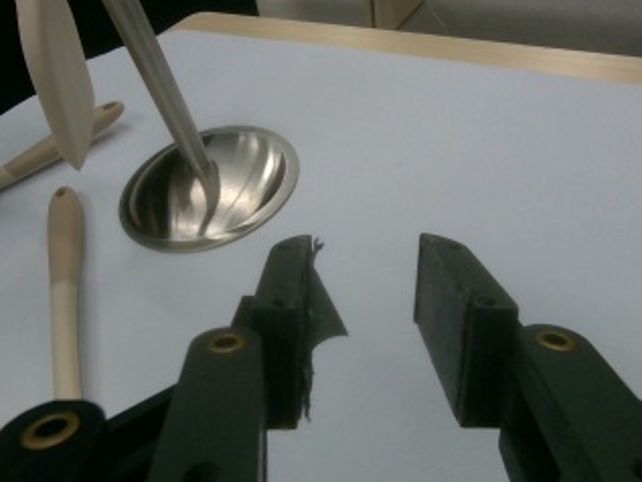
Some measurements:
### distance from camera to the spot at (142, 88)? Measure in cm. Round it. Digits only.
49

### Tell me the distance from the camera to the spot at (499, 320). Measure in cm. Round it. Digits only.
7

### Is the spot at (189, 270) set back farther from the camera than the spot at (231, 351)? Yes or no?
yes

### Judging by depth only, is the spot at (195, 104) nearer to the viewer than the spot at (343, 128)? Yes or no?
no

